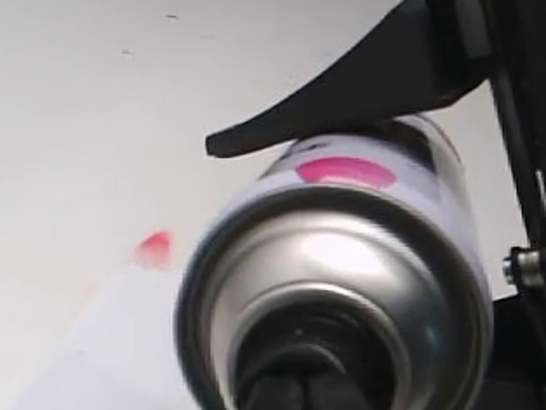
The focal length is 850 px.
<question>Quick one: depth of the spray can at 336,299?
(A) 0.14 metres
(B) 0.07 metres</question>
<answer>A</answer>
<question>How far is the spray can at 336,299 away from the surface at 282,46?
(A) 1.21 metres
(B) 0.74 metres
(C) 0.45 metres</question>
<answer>C</answer>
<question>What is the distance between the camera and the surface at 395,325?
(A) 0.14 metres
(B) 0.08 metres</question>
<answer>A</answer>
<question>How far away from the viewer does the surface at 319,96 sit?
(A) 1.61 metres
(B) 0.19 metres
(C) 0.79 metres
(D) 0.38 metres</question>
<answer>B</answer>
